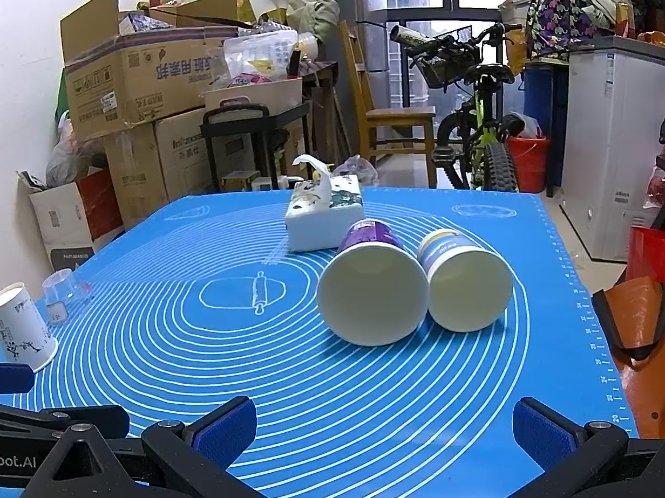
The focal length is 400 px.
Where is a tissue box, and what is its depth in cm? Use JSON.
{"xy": [315, 225], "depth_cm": 43.0}
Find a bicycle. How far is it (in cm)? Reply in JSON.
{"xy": [447, 59], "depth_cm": 124.4}
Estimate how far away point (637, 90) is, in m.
0.959
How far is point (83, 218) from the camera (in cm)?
86.3
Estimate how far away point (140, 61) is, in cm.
63.7
